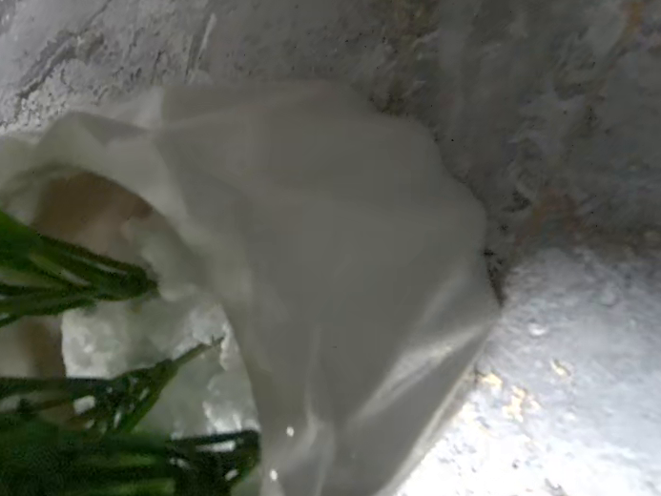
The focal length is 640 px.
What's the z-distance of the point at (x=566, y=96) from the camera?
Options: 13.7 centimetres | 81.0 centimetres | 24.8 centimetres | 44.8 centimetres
13.7 centimetres
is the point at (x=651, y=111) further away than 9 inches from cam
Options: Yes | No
No
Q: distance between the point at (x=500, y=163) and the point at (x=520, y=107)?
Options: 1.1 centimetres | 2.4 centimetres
1.1 centimetres
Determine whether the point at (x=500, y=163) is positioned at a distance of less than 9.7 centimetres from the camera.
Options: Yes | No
No
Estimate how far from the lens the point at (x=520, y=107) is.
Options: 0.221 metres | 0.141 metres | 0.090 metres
0.141 metres
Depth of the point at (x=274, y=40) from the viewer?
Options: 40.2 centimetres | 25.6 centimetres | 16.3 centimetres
16.3 centimetres
